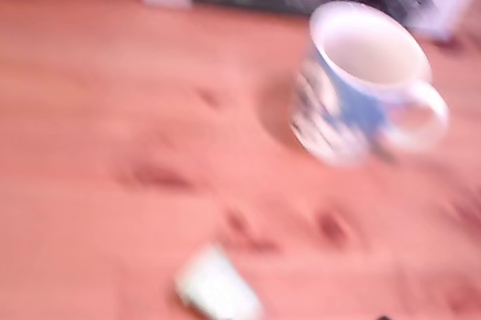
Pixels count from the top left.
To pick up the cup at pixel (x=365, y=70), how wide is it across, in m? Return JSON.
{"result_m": 0.104}
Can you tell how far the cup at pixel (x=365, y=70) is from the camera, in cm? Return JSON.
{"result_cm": 39.1}
